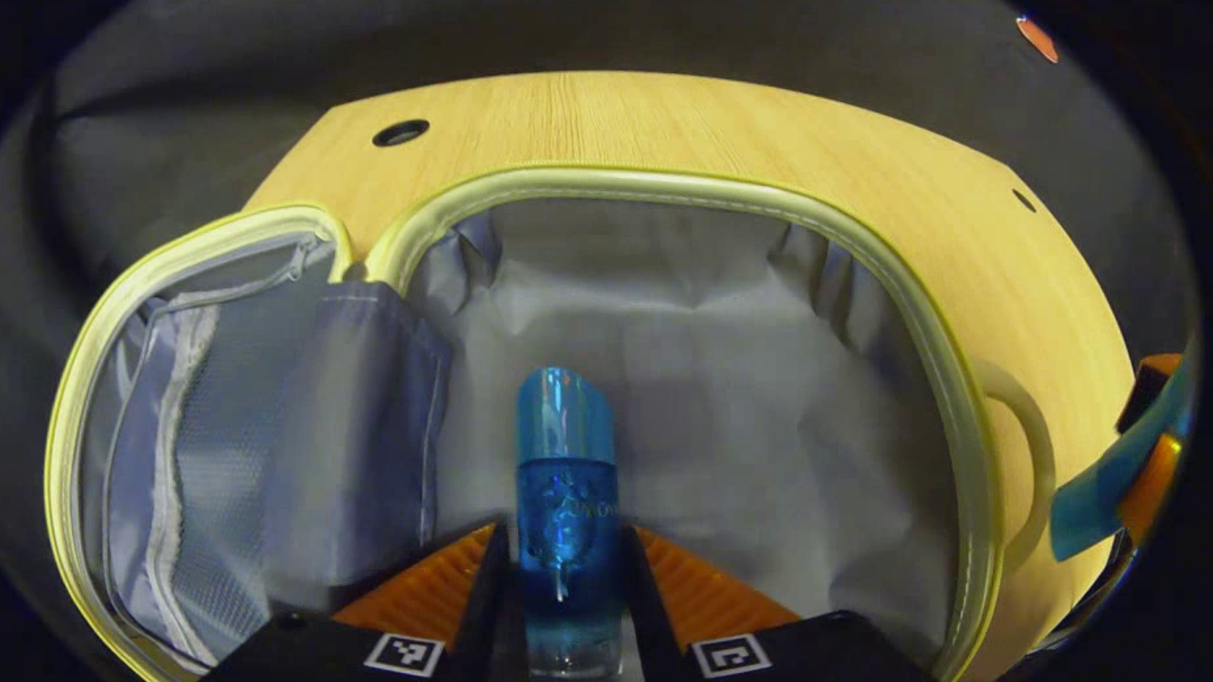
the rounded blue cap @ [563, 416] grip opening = 0.035m
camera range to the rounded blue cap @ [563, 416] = 0.148m
